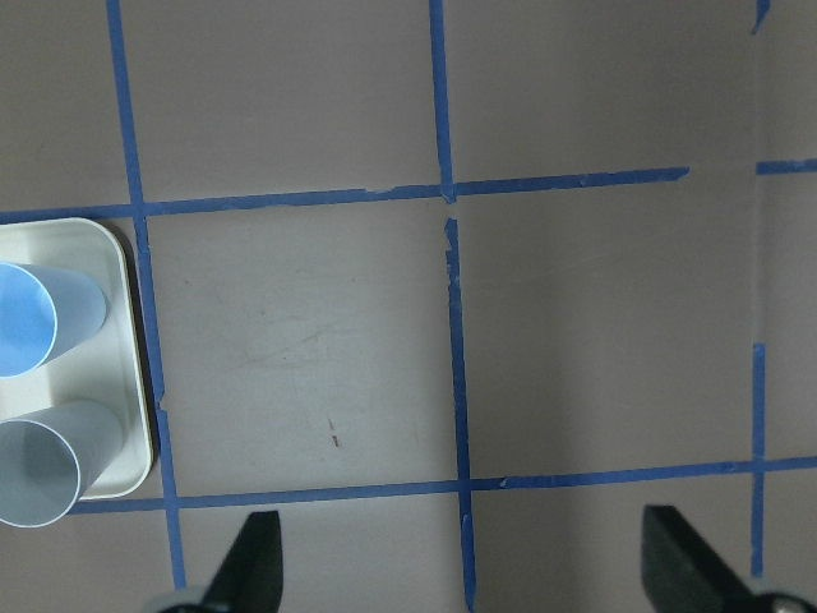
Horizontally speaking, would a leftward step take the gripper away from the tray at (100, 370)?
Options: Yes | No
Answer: No
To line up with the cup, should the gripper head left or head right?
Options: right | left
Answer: left
